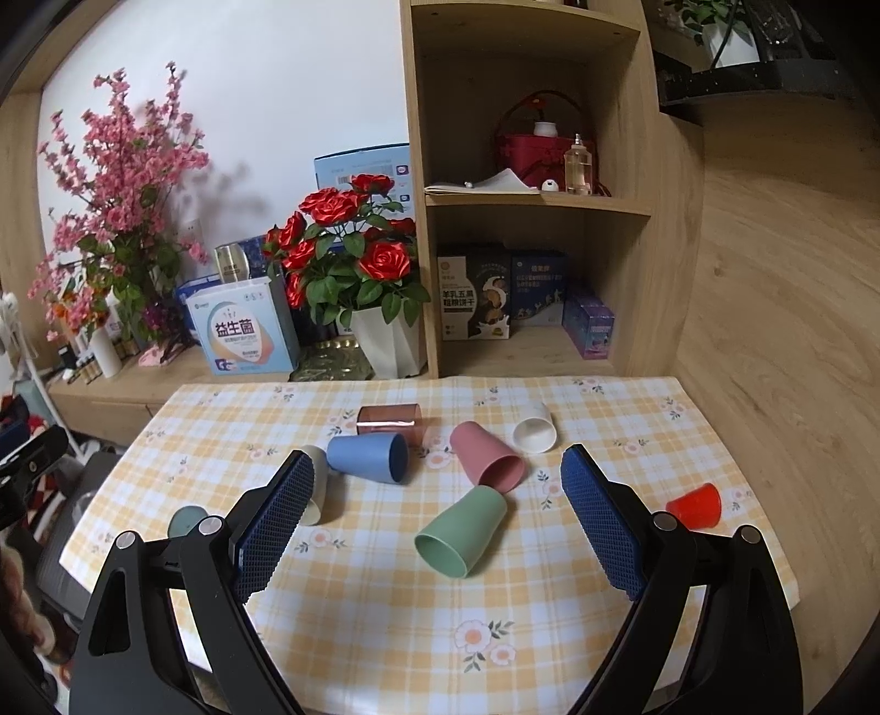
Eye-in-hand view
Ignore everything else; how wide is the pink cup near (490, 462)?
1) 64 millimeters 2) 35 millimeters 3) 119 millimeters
1)

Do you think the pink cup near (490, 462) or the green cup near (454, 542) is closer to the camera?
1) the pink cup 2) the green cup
2)

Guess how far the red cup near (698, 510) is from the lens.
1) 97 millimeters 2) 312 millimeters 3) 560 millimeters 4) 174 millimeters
2)

